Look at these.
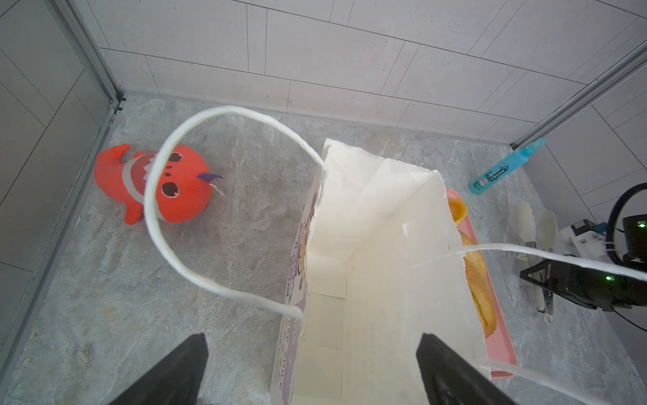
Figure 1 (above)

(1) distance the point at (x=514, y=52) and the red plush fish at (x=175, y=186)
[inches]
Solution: 30.4 in
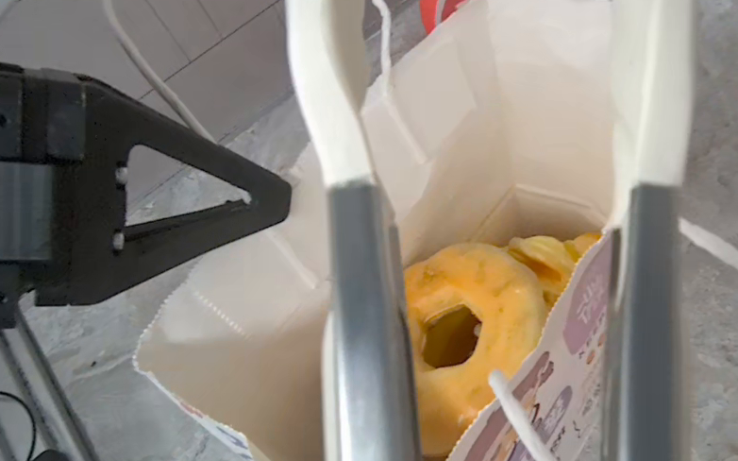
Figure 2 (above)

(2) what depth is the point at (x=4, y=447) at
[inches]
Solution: 23.1 in
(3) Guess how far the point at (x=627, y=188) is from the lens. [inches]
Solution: 2.8 in
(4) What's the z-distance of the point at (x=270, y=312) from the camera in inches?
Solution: 11.7 in
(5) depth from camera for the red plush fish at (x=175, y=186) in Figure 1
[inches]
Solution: 13.7 in
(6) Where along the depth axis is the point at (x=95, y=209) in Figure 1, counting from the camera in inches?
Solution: 15.6 in
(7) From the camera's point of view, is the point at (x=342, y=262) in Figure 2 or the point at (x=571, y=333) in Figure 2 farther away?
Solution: The point at (x=571, y=333) in Figure 2
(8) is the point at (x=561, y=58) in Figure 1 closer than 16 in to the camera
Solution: No
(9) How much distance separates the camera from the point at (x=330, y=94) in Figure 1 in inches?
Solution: 24.0 in
